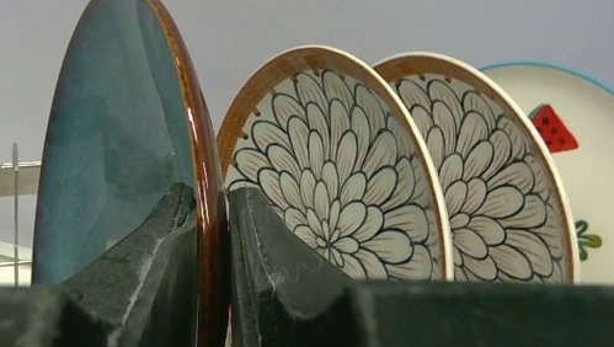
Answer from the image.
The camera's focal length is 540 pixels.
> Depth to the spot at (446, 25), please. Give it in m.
0.483
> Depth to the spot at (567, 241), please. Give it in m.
0.238
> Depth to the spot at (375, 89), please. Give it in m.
0.234
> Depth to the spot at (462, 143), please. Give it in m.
0.311
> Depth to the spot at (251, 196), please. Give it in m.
0.130
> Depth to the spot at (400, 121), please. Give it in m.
0.224
